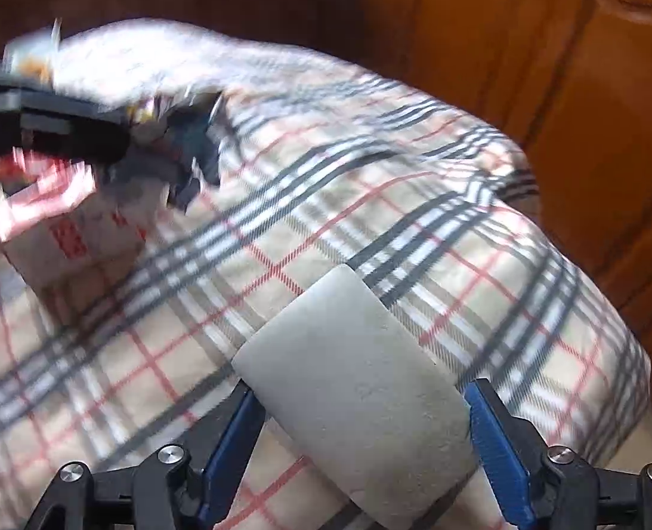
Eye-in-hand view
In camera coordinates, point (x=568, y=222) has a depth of 64.4cm.
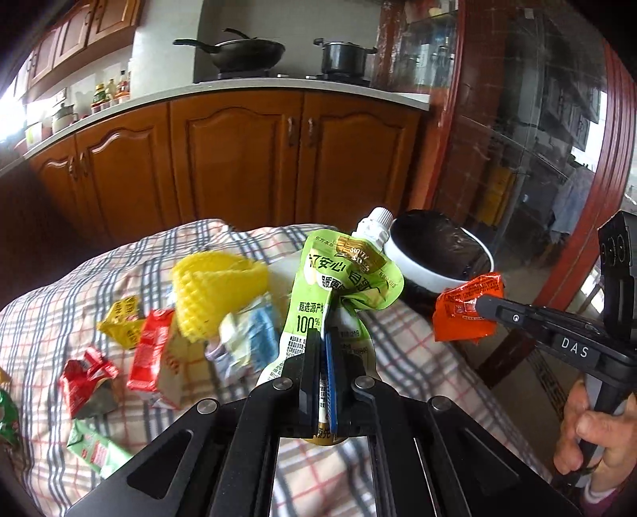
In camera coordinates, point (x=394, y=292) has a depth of 12.0cm.
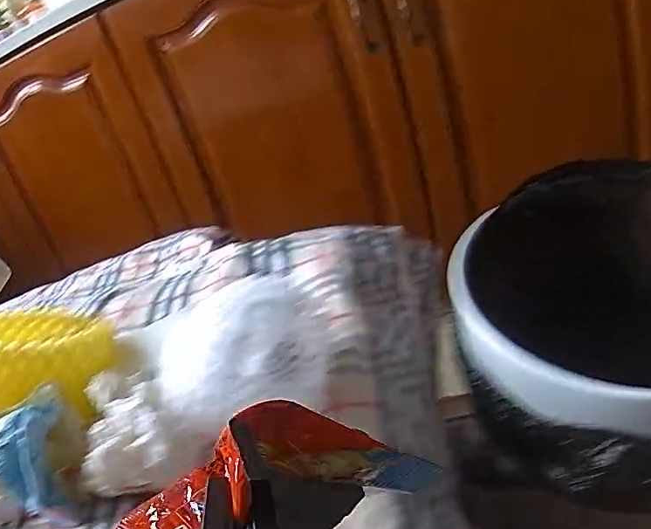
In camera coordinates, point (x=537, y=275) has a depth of 34.6cm.
